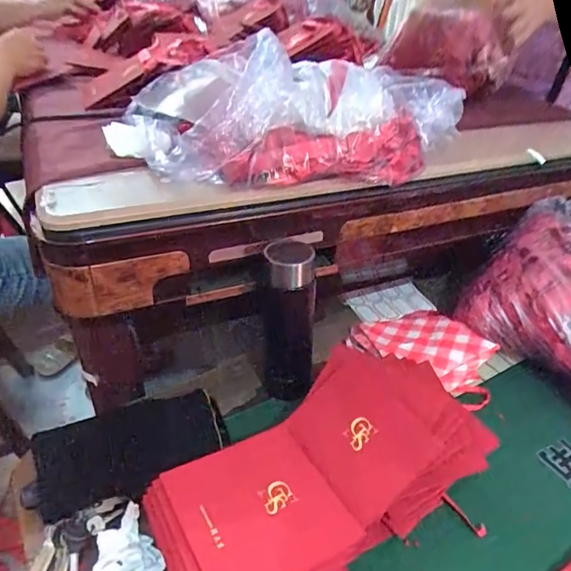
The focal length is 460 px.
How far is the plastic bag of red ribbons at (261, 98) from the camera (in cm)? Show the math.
Edge pixels: (133, 98), (459, 120)
Actual span ≈ 38.7 cm
Span in the image = sqrt((459 - 133)^2 + (120 - 98)^2) = 327 px
Distance from the camera = focal length * actual span / span in the image = 460 * 38.7 / 327 = 54.4 cm
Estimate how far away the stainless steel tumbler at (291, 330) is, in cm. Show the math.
Edge pixels: (288, 240), (288, 400)
Actual span ≈ 20.3 cm
Span in the image = 400 - 240 = 160 px
Distance from the camera = focal length * actual span / span in the image = 460 * 20.3 / 160 = 58.4 cm
